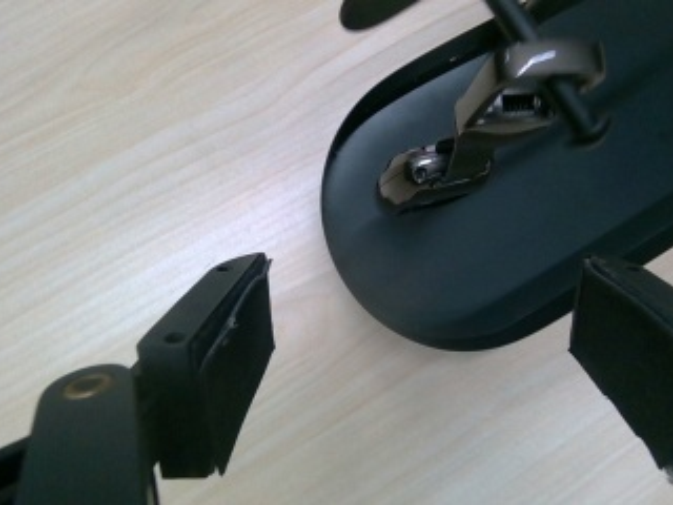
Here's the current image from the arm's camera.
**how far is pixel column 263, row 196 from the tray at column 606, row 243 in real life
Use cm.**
About 20.0 cm, straight-line.

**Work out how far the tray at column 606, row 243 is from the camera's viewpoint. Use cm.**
Roughly 25.4 cm from the viewpoint.

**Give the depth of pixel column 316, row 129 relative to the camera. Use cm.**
Looks like 25.7 cm.

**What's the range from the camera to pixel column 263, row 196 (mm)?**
About 255 mm from the camera.

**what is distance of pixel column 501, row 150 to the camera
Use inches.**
It's 10.0 in away.

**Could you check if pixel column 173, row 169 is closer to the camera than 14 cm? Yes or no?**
no

